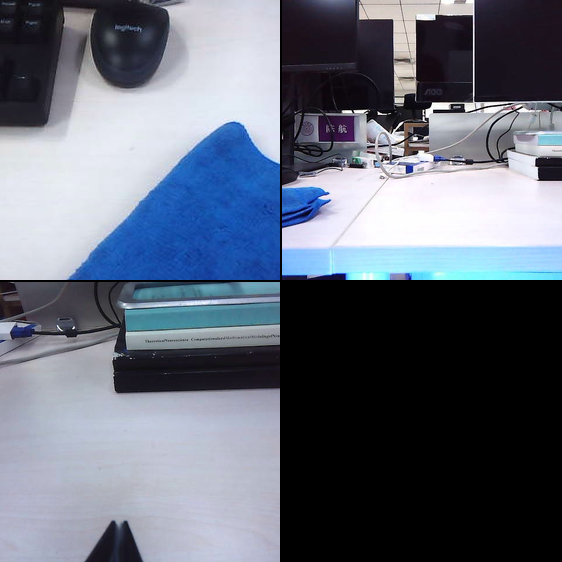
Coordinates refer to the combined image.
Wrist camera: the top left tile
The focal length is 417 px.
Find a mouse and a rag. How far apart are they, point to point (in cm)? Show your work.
Mouse: at (129, 40), depth ≈ 30.9 cm
Rag: at (254, 257), depth ≈ 19.9 cm
Offset in the image plane ≈ 14.4 cm
Depth offset = 30.9 - 19.9 = 11.0 cm
Straight-line distance = √(offset in the image plane² + depth offset²) = √(14.4² + 11.0²) = 18.1 cm
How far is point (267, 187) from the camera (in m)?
0.228
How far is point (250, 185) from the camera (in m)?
0.230
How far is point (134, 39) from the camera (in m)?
0.310
